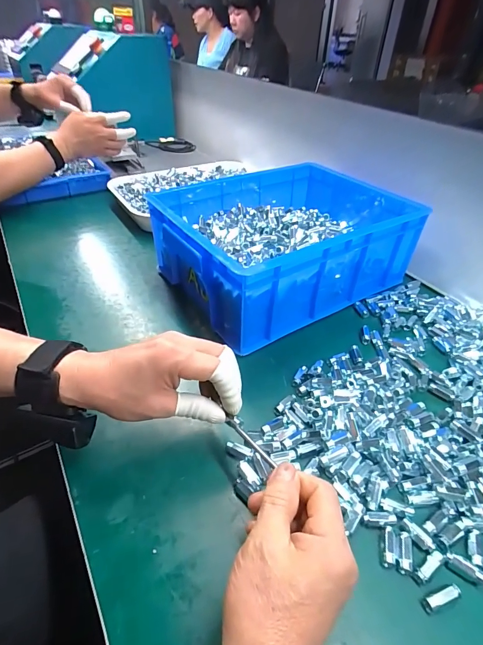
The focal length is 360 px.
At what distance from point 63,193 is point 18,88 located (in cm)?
28.2

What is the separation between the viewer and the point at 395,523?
0.302m

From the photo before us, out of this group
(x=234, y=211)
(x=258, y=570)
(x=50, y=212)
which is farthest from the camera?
(x=50, y=212)

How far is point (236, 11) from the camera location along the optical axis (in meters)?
1.839

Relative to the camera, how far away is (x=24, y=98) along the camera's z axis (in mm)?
853

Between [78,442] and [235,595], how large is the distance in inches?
7.42

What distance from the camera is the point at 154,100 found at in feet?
3.849

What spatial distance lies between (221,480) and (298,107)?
0.706m

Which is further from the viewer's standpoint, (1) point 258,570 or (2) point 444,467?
(2) point 444,467

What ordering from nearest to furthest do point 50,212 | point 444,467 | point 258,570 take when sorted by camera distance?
point 258,570 → point 444,467 → point 50,212

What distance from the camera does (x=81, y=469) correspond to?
0.334 m

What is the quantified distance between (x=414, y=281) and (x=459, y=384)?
21.6 centimetres

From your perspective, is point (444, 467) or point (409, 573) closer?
point (409, 573)

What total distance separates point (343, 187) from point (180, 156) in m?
0.619

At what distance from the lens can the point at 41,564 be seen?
0.382 metres

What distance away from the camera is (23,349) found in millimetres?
299

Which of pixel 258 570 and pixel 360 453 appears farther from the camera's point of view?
pixel 360 453

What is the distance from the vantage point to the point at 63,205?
79.2 centimetres

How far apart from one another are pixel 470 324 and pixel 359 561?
13.75 inches

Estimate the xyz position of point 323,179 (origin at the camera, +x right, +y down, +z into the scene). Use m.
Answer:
(0.148, -0.258, 0.645)

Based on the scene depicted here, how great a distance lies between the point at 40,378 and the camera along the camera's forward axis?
0.939ft

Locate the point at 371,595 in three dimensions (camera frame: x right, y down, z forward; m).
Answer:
(0.098, 0.204, 0.268)

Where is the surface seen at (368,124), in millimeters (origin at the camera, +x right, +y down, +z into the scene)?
(214, -334, 604)
